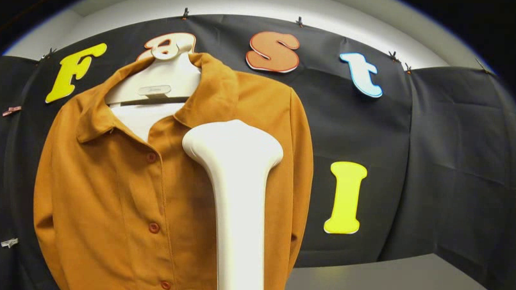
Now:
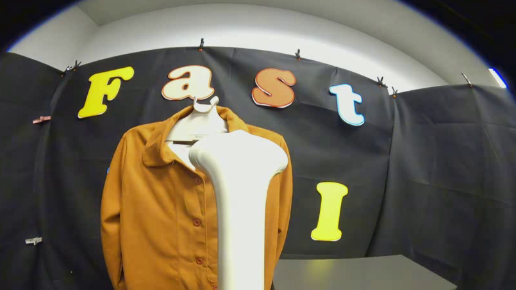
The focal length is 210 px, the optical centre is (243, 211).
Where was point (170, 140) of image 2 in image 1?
[116, 102]
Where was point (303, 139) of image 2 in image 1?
[312, 108]
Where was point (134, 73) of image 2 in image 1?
[107, 49]
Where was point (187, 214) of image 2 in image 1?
[138, 215]
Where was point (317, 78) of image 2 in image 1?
[324, 44]
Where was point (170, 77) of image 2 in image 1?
[146, 47]
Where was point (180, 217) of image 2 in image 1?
[128, 220]
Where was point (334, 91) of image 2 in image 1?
[345, 58]
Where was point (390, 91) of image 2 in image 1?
[404, 67]
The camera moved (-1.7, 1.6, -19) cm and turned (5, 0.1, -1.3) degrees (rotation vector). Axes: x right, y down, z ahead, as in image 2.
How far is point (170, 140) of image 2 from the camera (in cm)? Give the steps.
Match in image 1: (116, 102)
Lens distortion: too large to triangulate
Depth by eye: about 42.7 cm
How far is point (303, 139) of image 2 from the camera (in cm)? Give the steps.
Match in image 1: (312, 108)
Lens distortion: too large to triangulate
Depth by eye: about 85.2 cm
